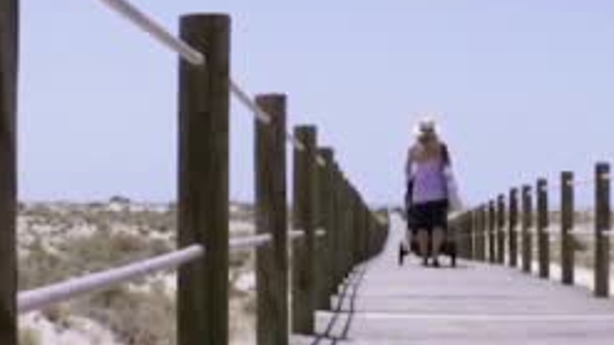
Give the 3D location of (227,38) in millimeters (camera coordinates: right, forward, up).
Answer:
(-208, 3807, 355)

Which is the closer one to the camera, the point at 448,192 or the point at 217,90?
the point at 217,90

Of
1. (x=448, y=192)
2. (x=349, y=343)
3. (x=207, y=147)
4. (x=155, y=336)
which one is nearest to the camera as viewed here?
(x=207, y=147)

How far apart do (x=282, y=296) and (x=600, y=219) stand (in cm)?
490

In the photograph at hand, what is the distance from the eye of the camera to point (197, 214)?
3582mm

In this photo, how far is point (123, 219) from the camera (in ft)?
122

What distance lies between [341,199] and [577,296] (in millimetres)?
2829

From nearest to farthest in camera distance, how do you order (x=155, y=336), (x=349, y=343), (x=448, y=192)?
(x=349, y=343)
(x=155, y=336)
(x=448, y=192)

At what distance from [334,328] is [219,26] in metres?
3.65

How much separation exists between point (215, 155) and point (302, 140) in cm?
370

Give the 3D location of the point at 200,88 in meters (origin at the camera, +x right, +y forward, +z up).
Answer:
(-0.27, 3.65, 0.21)

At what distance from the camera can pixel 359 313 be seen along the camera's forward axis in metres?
8.38

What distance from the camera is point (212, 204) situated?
360cm

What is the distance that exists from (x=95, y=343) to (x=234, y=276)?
26.3 feet

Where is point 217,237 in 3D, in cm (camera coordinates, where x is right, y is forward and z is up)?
(-23, 364, -17)

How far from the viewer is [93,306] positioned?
10.8 metres

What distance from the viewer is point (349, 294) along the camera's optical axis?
10337 mm

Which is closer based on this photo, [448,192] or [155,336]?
[155,336]

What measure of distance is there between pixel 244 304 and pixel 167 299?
1670 millimetres

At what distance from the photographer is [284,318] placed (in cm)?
520

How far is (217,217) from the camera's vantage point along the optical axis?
142 inches

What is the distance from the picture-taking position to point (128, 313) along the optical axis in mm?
10808
